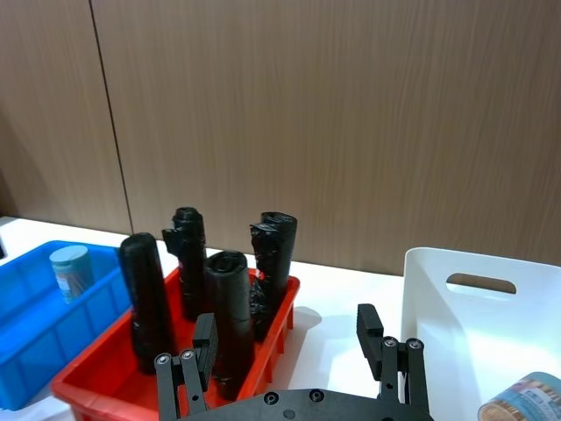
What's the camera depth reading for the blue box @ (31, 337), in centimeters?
36.1 centimetres
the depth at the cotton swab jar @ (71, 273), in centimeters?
48.7 centimetres
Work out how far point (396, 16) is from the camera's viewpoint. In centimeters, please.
45.7 centimetres
